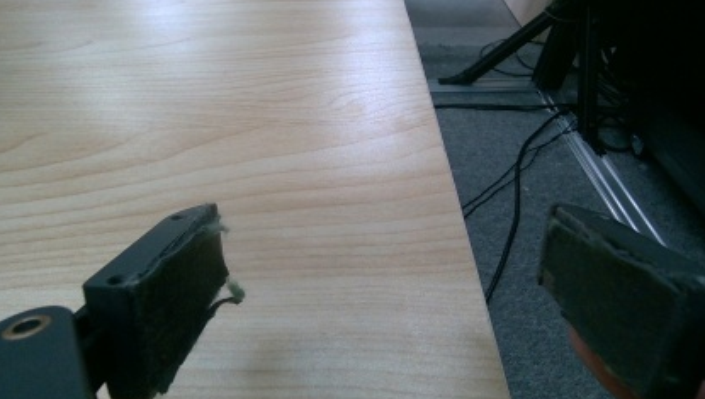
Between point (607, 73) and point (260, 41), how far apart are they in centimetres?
118.9

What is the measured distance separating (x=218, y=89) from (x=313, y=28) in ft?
0.28

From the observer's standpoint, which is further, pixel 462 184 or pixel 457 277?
pixel 462 184

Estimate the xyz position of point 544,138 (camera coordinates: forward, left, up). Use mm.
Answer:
(1163, -605, 193)

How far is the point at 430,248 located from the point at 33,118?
0.21 meters

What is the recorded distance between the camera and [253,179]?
0.518ft

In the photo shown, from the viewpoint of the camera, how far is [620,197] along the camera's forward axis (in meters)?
0.99

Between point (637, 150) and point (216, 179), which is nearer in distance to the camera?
point (216, 179)

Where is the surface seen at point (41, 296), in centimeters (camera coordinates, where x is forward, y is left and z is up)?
(12.3, 10.5, -3.3)

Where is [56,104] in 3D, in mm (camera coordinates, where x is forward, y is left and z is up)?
(196, 159, 51)

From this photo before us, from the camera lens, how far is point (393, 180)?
0.16 meters

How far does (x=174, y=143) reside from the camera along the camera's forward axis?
173 mm

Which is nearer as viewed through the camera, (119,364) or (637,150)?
(119,364)

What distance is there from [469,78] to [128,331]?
4.630ft

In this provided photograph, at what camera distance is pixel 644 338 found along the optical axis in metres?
0.07

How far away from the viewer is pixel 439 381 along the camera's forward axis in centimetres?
10.6

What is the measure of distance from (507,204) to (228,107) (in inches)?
37.06

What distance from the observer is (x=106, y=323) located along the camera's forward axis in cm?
6.2

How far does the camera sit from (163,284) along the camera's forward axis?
0.07m

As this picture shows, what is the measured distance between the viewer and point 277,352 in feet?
0.37

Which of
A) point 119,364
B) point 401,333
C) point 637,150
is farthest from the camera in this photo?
point 637,150

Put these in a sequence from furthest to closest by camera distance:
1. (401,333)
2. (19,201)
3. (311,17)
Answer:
(311,17)
(19,201)
(401,333)

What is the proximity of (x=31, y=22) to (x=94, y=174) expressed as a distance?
19.2cm
